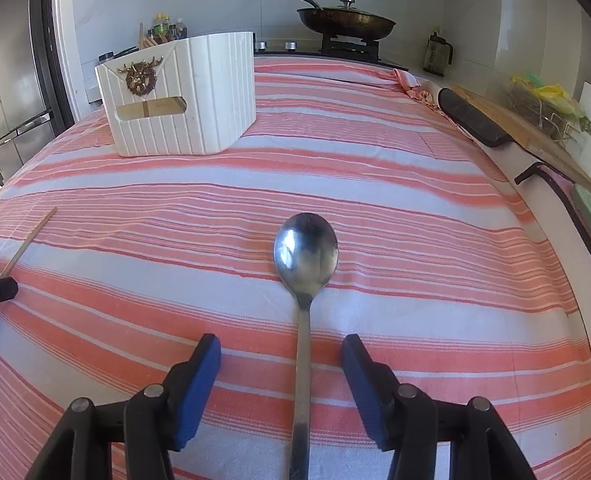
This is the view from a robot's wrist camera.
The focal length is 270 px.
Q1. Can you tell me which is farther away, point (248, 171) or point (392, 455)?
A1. Point (248, 171)

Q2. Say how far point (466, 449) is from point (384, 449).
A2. 26 mm

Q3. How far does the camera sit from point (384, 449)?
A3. 57 mm

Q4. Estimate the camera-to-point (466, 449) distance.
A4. 45 mm

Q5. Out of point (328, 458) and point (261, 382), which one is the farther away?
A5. Point (261, 382)

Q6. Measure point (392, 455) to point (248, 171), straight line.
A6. 224 mm

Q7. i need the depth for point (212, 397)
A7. 97 mm

